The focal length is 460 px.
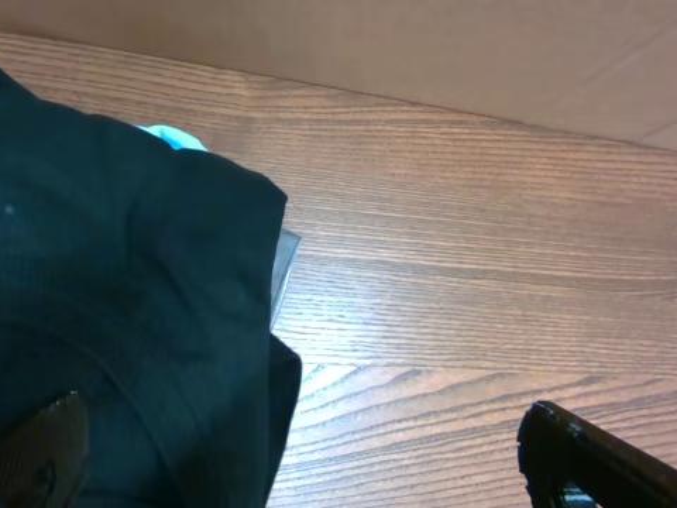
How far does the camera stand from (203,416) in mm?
195

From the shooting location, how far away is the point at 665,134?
514 millimetres

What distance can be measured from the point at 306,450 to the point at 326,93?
0.310m

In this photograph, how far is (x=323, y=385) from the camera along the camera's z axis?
359 millimetres

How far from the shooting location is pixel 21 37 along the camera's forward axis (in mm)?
351

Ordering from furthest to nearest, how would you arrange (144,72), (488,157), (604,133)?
(604,133) > (488,157) > (144,72)

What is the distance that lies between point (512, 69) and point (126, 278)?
0.358 metres

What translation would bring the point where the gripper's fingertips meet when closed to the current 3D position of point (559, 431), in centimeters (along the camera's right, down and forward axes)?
(4.7, -0.2, -1.1)

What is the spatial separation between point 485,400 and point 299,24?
34.2 cm

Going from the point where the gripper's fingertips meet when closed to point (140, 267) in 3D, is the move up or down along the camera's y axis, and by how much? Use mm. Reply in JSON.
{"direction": "up", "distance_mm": 28}

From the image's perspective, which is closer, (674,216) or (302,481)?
(302,481)

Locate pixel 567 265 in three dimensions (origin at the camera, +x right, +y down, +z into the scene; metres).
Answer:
(0.224, 0.012, 0.465)

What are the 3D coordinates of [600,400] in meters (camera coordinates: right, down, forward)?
(0.241, 0.135, 0.437)

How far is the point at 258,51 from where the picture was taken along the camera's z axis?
0.377 meters

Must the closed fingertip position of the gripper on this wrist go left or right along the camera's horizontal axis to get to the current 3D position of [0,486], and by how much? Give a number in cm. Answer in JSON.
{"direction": "left", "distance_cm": 4.4}

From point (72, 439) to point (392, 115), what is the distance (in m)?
0.410

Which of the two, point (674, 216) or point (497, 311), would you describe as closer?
point (497, 311)

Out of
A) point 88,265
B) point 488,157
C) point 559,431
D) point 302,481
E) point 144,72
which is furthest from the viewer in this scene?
point 488,157

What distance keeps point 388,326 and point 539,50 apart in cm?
25.5

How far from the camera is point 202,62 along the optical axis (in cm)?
39.2

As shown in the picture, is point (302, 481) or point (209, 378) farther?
point (302, 481)

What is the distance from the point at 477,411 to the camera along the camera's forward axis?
15.57 inches

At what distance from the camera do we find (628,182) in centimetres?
52.0

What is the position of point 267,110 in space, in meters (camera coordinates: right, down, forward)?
(-0.064, -0.127, 0.404)

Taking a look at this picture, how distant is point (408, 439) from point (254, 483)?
0.193 metres

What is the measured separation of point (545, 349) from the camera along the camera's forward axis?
0.432 meters

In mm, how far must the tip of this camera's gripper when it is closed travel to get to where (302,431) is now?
271
